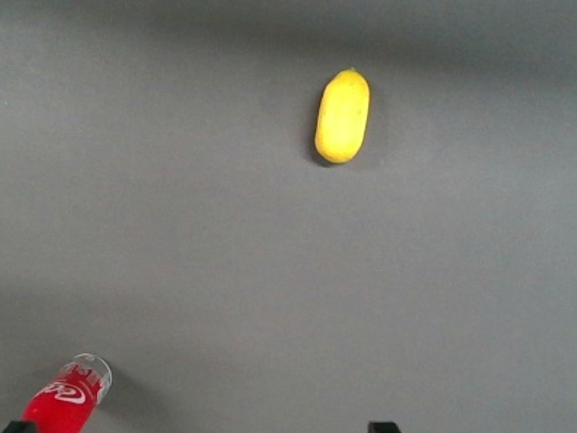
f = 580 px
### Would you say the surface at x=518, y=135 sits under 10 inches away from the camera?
No.

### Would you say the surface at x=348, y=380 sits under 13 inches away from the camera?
No.

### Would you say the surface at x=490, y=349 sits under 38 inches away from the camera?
Yes.

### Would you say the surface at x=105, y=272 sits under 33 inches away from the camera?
Yes.

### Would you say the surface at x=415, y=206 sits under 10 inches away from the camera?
No.

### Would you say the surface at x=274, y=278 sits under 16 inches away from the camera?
No.

